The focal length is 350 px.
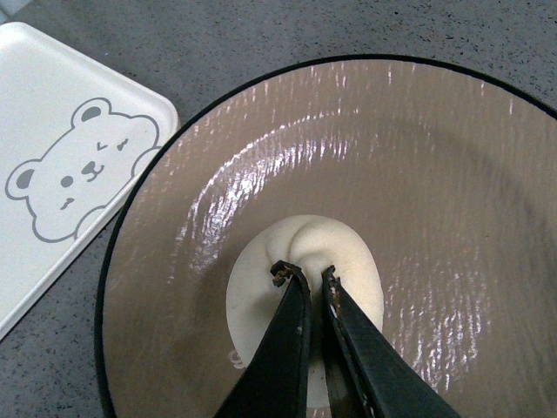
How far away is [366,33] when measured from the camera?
26.2cm

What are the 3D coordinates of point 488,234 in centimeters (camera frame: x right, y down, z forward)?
(9.4, 0.9, 15.4)

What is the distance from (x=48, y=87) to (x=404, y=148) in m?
0.31

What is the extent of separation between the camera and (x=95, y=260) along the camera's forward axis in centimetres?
22.2

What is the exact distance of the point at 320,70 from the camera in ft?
0.60

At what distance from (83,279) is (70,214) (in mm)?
52

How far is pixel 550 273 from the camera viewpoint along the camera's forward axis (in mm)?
138

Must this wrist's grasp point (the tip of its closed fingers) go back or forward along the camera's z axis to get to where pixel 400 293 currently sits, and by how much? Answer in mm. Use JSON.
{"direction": "forward", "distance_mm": 53}

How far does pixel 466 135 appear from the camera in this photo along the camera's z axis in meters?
0.17

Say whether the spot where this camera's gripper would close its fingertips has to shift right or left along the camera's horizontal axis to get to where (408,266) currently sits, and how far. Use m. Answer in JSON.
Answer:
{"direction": "right", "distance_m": 0.051}

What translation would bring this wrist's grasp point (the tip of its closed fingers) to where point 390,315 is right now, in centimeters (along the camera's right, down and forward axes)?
(4.0, 2.3, 4.9)

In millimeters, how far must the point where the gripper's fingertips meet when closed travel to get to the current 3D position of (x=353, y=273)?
14

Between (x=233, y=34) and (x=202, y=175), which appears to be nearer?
(x=202, y=175)

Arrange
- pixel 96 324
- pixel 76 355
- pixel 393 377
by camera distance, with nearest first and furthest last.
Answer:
pixel 393 377 < pixel 96 324 < pixel 76 355

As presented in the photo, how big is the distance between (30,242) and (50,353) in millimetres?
81

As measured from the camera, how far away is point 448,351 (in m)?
0.14

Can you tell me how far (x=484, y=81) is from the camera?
16.2 centimetres

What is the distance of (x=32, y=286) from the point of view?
22.0cm

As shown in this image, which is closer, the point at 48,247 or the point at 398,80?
the point at 398,80

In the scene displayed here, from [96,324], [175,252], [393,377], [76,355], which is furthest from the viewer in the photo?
[76,355]

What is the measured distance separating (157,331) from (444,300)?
0.13m

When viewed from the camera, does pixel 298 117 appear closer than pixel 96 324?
No

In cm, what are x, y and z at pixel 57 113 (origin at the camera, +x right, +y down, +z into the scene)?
(-18.8, -8.6, 29.3)

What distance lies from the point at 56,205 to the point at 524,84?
327 millimetres

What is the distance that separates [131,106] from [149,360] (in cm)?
20.7

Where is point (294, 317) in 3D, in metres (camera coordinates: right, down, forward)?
(0.004, 0.023, 0.078)

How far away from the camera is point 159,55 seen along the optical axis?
0.30 meters
